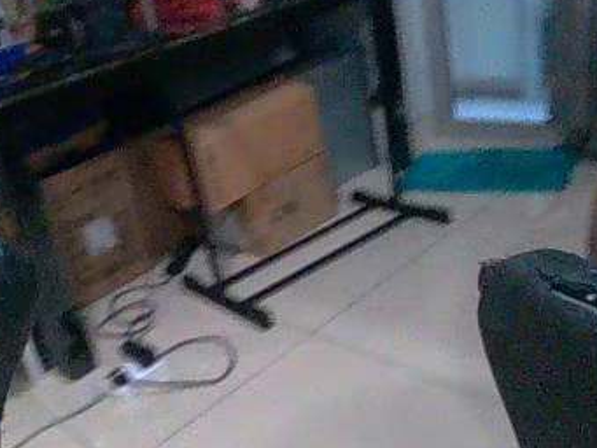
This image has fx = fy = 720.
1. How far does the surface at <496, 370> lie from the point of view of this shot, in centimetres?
10.2
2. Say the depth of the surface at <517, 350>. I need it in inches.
3.7
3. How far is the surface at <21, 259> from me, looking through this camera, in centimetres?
8.9
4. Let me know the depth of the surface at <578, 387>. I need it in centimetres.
8.2
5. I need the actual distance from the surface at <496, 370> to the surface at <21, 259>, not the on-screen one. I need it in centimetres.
6.6
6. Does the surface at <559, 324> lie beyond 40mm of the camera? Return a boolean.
true
